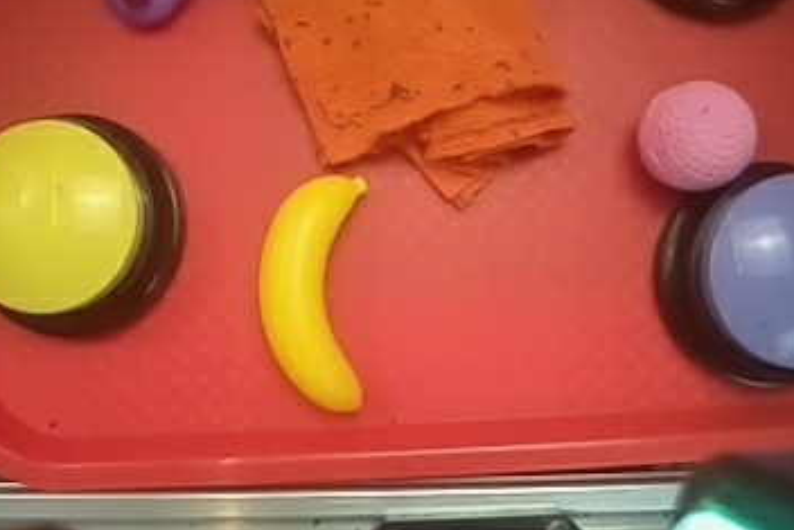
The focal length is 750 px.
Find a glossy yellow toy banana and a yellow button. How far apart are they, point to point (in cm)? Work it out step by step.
Glossy yellow toy banana: pixel (310, 292), depth ≈ 27.2 cm
Yellow button: pixel (53, 215), depth ≈ 25.3 cm
Difference in the image plane ≈ 9.0 cm
Depth difference = 27.2 - 25.3 = 1.9 cm
Straight-line distance = √(difference in the image plane² + depth difference²) = √(9.0² + 1.9²) = 9.2 cm
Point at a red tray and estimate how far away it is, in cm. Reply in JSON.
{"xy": [465, 402], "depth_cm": 28.4}
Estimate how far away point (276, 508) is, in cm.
27.2
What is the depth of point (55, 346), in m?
0.282
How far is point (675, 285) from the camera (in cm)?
27.7
